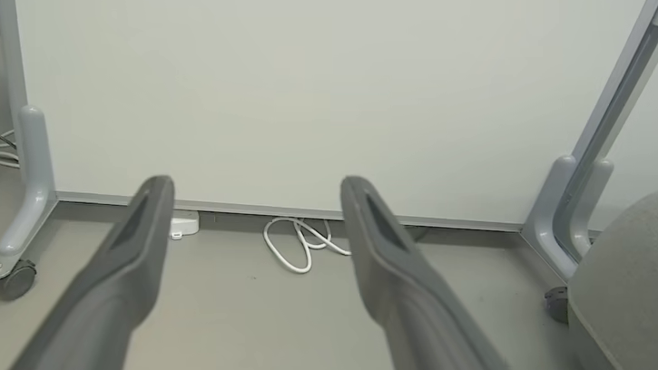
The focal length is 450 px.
Now find how far point x=620, y=274 is from point x=602, y=177. I need it in mm. Answer: 339mm
Now find how far point x=591, y=309 is from point x=398, y=38. I need it in mm. Answer: 472mm
Now find how far point x=47, y=167 is from point x=387, y=140. I need it in mm. Answer: 594mm
Is point x=602, y=177 nearer the camera than point x=620, y=274, or is it the reverse? Answer: point x=620, y=274
What's the distance from my viewpoint to point x=560, y=322, in mm? Answer: 841mm
